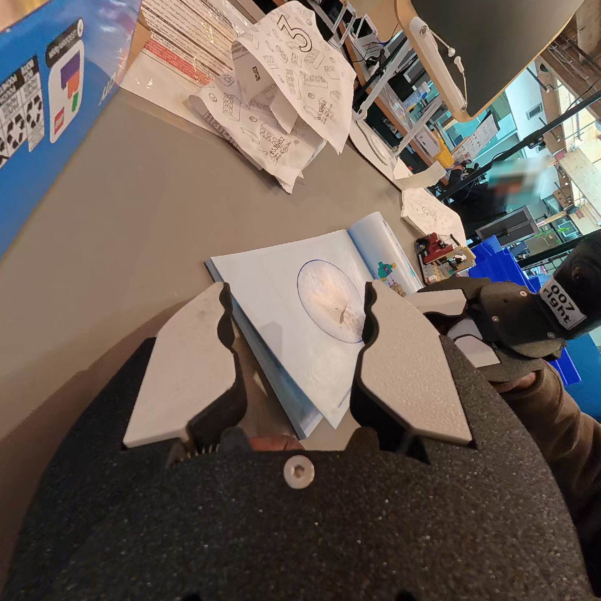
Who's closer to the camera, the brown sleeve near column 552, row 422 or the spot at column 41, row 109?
spot at column 41, row 109
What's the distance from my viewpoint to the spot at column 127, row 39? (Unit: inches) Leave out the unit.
5.5
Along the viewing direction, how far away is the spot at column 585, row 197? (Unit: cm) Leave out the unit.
473.1
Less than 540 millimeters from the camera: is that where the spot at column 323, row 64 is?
Yes
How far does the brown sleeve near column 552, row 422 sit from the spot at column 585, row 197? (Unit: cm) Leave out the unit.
704.3
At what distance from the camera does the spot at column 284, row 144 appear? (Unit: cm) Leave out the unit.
23.9
